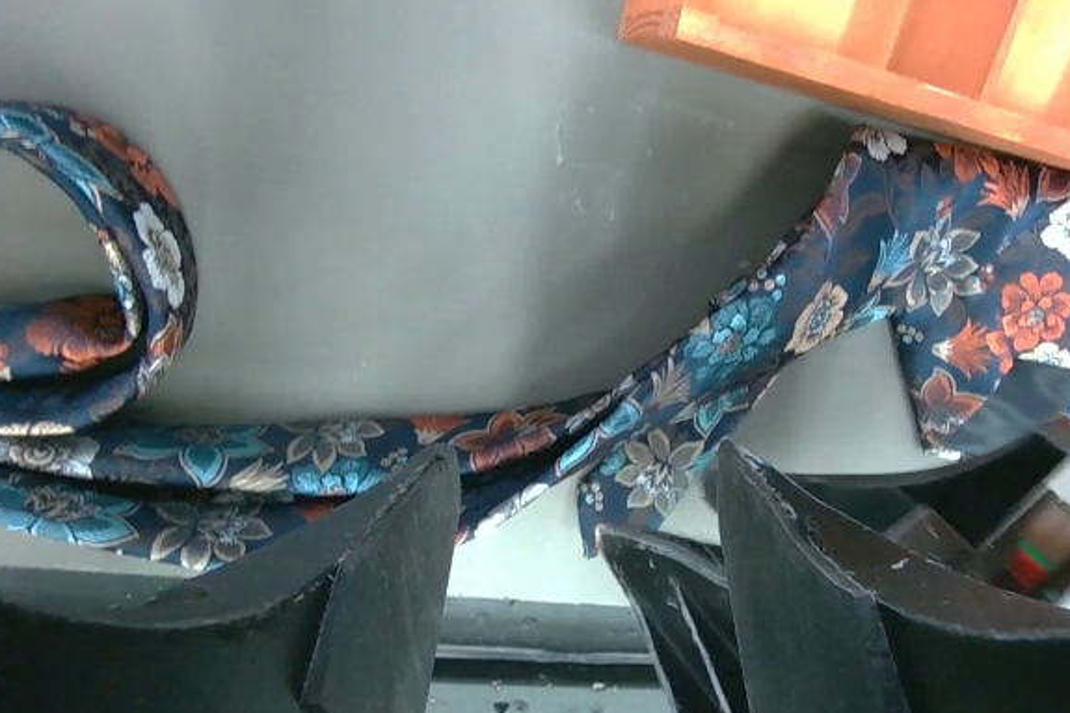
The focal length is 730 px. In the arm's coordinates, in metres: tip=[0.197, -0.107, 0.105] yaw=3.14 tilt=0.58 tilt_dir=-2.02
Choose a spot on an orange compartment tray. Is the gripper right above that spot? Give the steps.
Orange compartment tray: pixel (1011, 36)
Spot straight below the gripper: (509, 328)
Error right in the image ≈ 0.129 m
Error up in the image ≈ 0.084 m
Image right, in the arm's axes = (cos(yaw), sin(yaw)) = (cos(3.14), sin(3.14)) = (-1.000, 0.002)
Image up, in the arm's axes = (-sin(yaw), cos(yaw)) = (-0.002, -1.000)
Move = error right × image right + error up × image up = 0.129 × (-1.000, 0.002) + 0.084 × (-0.002, -1.000) = (-0.129, -0.084) m
Target = tip + move = (0.197, -0.107) + (-0.129, -0.084) = (0.068, -0.191) m
Length of the move = √((-0.129)² + (-0.084)²) = 0.154 m
Lined up (within 0.02 m)? 0.154 ≥ 0.02, so no
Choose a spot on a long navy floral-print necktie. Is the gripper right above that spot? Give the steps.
Long navy floral-print necktie: pixel (940, 241)
Spot straight below the gripper: (509, 328)
Error right in the image ≈ 0.137 m
Error up in the image ≈ 0.026 m
Image right, in the arm's axes = (cos(yaw), sin(yaw)) = (cos(3.14), sin(3.14)) = (-1.000, 0.002)
Image up, in the arm's axes = (-sin(yaw), cos(yaw)) = (-0.002, -1.000)
Move = error right × image right + error up × image up = 0.137 × (-1.000, 0.002) + 0.026 × (-0.002, -1.000) = (-0.137, -0.026) m
Target = tip + move = (0.197, -0.107) + (-0.137, -0.026) = (0.060, -0.133) m
Length of the move = √((-0.137)² + (-0.026)²) = 0.139 m
Lined up (within 0.02 m)? 0.139 ≥ 0.02, so no
